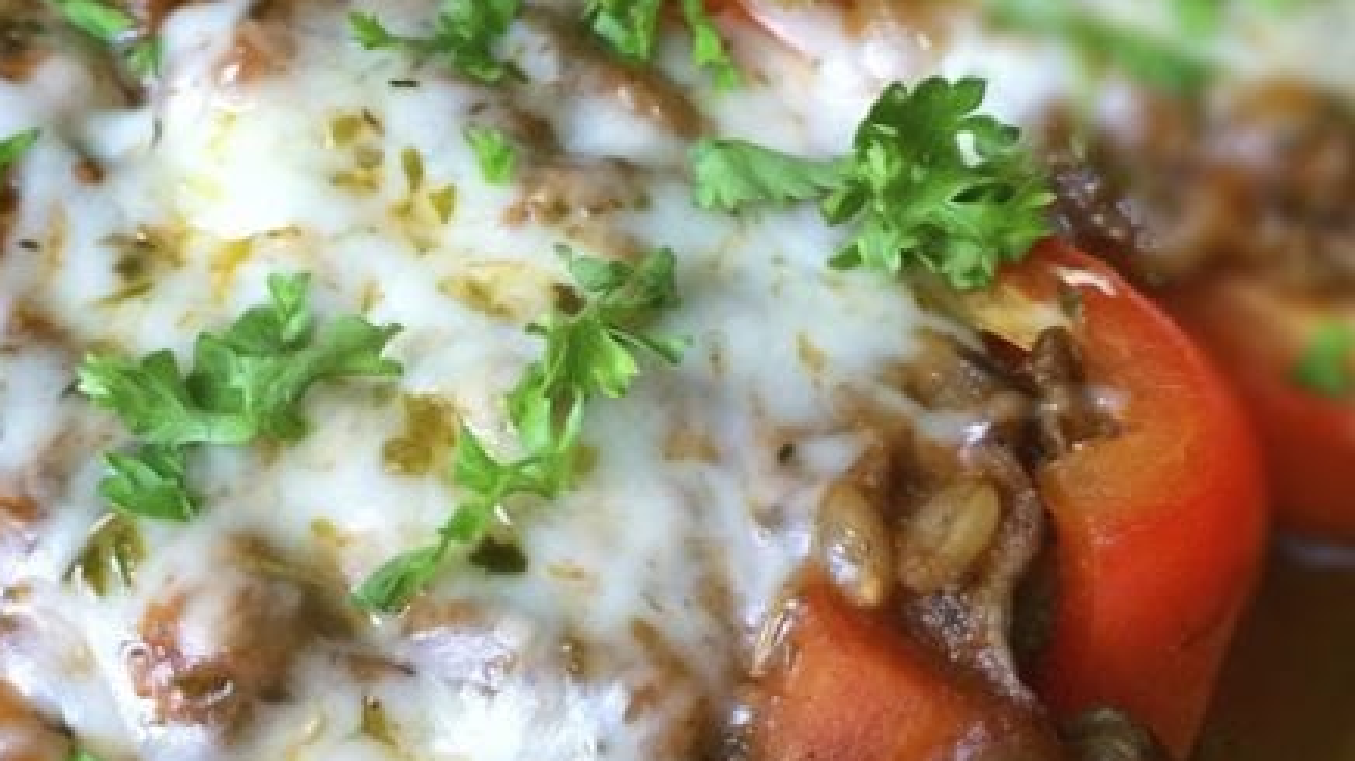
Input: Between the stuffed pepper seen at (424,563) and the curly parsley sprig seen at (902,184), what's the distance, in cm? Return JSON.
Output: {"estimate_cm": 4.0}
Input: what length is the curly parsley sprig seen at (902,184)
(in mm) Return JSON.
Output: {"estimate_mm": 22}
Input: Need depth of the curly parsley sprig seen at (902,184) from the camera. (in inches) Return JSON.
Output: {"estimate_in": 10.4}
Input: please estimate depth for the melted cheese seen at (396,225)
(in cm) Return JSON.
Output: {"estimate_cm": 26.0}
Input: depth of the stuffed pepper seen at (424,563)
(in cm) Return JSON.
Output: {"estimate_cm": 24.8}
